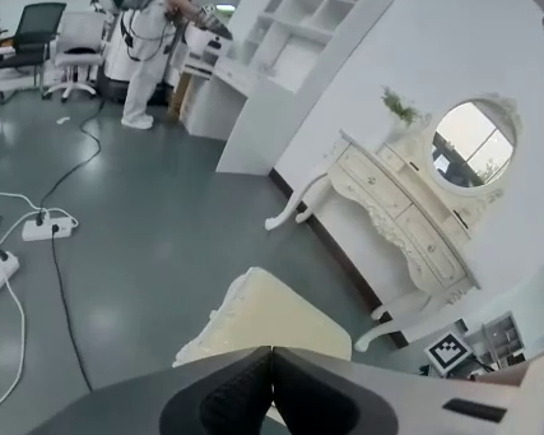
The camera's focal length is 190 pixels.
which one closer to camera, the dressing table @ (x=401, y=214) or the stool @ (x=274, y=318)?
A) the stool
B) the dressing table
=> A
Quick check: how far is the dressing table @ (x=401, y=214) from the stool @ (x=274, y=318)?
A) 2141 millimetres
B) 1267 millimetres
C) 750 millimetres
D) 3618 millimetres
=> C
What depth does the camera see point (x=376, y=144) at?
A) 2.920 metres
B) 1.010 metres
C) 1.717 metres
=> B
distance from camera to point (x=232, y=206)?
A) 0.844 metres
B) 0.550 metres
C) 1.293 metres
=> C
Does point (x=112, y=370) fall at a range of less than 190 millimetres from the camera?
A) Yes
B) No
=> B
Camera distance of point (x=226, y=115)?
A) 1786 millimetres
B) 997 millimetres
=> A
